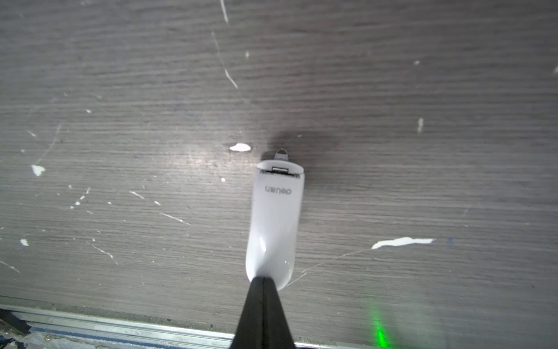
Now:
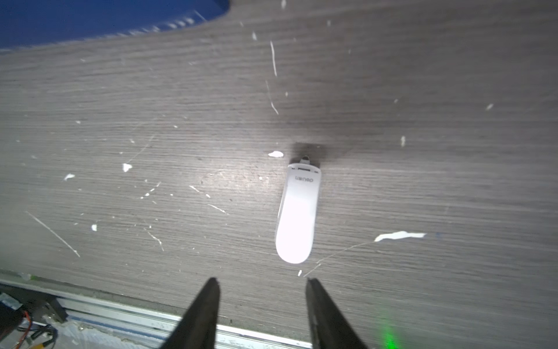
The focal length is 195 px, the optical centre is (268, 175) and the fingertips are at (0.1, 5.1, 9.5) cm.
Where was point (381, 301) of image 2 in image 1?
[374, 306]
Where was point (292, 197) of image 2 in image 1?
[264, 212]
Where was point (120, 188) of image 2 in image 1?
[39, 196]
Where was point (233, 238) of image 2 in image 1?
[198, 249]
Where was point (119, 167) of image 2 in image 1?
[27, 169]
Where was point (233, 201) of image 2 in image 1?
[192, 208]
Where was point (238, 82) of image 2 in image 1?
[168, 35]
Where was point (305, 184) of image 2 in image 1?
[279, 197]
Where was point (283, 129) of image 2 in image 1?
[247, 111]
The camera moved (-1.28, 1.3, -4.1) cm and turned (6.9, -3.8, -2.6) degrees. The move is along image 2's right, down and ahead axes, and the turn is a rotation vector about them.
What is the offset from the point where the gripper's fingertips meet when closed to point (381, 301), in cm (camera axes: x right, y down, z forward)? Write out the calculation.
In image 1: (374, 306)
Lens distortion: small
Corrected for the turn = (374, 306) rotated by (-6.9, 3.8, 2.6) degrees = (396, 356)
Parallax in y = 356 - 301 = 55 px
Pixels from centre = 356 - 175 = 181 px
Depth = (focal length * move down - pixels from centre * move ahead) / parallax = (195 * 1.3 - 181 * (-4.1)) / 55 = (253.5 - (-742.1)) / 55 = 995.6 / 55 = 18.1 cm
Right of the camera ~ 10.5 cm
Down from the camera ~ 10.9 cm
From the fingertips = (right, down, depth) - fingertips = (10.5, 10.9, 18.1) - (0.1, 5.1, 9.5) = (10.4, 5.8, 8.6) cm
If I closed now, would that point be between the fingertips? no
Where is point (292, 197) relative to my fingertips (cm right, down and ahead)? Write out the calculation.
In image 1: (264, 212)
Lens distortion: small
Corrected for the turn = (264, 212) rotated by (-6.9, 3.8, 2.6) degrees = (275, 237)
Parallax in y = 237 - 197 = 40 px
Pixels from centre = 237 - 175 = 62 px
Depth = (focal length * move down - pixels from centre * move ahead) / parallax = (195 * 1.3 - 62 * (-4.1)) / 40 = (253.5 - (-254.2)) / 40 = 507.7 / 40 = 12.7 cm
Right of the camera = (x - centre x) * depth / focal length = (292 - 268) * 12.7 / 195 = 1.6 cm
Down from the camera = (y - centre y) * depth / focal length = (197 - 175) * 12.7 / 195 = 1.4 cm
From the fingertips = (right, down, depth) - fingertips = (1.6, 1.4, 12.7) - (0.1, 5.1, 9.5) = (1.5, -3.7, 3.2) cm
If I closed now, would that point be between the fingertips? no
